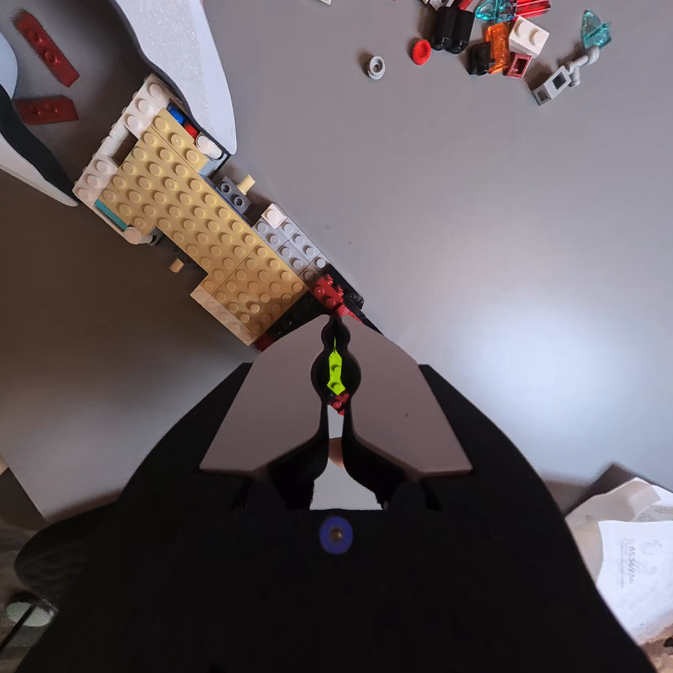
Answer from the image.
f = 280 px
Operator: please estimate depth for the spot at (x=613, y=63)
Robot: Roughly 13.1 centimetres from the viewpoint.
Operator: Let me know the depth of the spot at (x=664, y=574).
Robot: About 21.4 centimetres.
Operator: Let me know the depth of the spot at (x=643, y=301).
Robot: Somewhere near 17.2 centimetres.
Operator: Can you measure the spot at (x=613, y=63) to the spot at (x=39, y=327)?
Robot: About 33.5 centimetres, straight-line.
